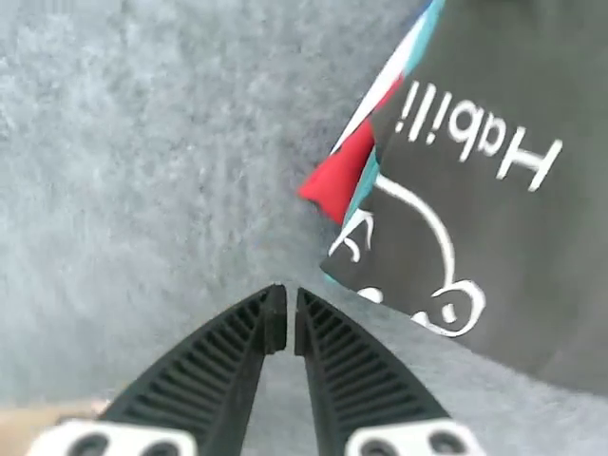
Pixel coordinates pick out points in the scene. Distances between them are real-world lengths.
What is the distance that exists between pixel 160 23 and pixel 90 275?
0.118m

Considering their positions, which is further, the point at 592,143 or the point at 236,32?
the point at 236,32

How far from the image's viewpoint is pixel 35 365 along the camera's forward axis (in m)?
0.204

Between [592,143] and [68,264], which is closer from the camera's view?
[592,143]

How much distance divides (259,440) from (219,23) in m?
0.203

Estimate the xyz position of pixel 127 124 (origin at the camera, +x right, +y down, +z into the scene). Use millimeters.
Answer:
(-83, -47, 193)

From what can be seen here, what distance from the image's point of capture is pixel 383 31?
0.200 metres

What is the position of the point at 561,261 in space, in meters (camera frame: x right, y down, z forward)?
(0.100, 0.013, 0.173)

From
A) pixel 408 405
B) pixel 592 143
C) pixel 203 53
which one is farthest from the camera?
pixel 203 53

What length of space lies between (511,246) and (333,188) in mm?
77

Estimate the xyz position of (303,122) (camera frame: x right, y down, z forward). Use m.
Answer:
(-0.005, -0.051, 0.204)

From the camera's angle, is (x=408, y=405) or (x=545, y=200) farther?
(x=545, y=200)

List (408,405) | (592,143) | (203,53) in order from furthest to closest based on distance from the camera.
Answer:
(203,53), (592,143), (408,405)

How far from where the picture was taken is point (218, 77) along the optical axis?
0.638 ft

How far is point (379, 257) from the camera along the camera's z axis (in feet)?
0.593

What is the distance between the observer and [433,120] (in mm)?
163

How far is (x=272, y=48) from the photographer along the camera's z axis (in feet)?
0.640

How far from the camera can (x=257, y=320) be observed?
0.116m

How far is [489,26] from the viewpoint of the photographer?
6.07 inches

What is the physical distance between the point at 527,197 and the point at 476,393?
0.127 m

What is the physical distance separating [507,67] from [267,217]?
0.390ft

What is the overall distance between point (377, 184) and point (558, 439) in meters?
0.203

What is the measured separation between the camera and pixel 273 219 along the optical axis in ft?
0.685
